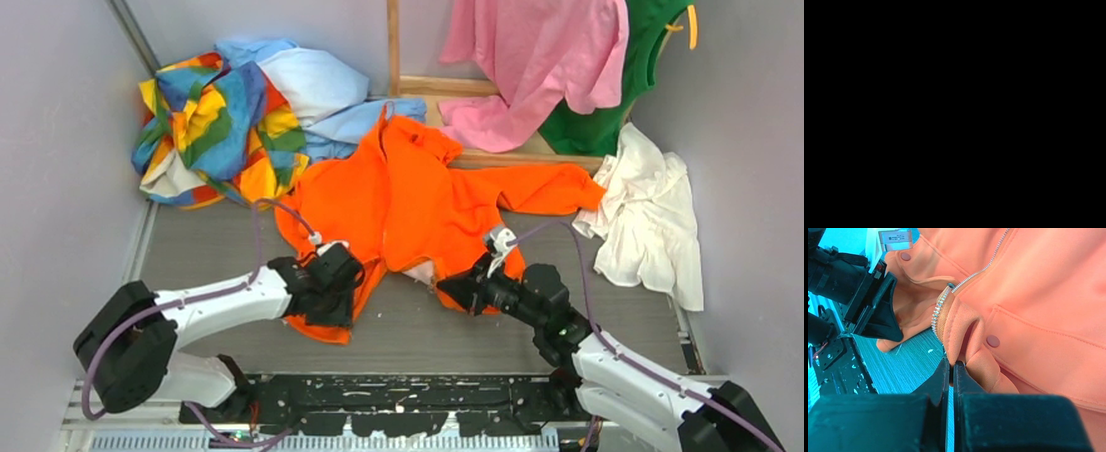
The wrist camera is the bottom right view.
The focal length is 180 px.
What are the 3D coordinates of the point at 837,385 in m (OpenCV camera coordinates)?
(-0.231, 0.085, 0.358)

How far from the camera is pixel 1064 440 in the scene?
0.098 ft

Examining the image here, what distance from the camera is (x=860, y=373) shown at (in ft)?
1.143

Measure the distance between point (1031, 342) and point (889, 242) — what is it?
207 millimetres

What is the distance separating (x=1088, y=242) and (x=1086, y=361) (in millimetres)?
121

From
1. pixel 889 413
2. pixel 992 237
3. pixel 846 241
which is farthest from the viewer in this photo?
pixel 846 241

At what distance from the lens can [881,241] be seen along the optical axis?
21.8 cm

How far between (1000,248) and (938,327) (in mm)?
167

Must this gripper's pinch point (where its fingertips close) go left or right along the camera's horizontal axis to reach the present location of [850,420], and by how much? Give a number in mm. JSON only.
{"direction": "left", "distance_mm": 16}

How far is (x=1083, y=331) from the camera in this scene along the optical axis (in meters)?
0.185

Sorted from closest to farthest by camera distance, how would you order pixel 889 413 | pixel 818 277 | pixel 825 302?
1. pixel 889 413
2. pixel 818 277
3. pixel 825 302

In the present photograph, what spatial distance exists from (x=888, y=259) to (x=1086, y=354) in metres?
0.311

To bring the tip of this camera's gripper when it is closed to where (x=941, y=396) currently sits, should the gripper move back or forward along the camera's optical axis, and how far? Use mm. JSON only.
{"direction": "back", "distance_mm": 70}

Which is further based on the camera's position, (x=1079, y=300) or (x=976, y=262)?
(x=976, y=262)

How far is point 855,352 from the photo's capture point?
384mm

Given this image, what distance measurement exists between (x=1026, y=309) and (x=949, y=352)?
0.125 m

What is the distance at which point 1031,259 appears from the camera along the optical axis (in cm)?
20.9

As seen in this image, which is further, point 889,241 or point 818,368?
point 818,368

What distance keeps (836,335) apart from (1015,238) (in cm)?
42.2

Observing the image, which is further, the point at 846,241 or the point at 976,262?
the point at 846,241

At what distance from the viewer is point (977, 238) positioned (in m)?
0.257

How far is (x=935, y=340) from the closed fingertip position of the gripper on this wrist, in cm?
16.1

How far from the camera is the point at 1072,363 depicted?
18.1 cm

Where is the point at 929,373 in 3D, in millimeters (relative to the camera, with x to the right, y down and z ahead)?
(-39, 49, 283)

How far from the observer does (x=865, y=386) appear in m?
0.329

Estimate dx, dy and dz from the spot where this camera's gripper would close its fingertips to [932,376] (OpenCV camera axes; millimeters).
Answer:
(-10, 2, -43)

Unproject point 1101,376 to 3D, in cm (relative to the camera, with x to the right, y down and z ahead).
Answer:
(13.5, 3.2, 16.6)
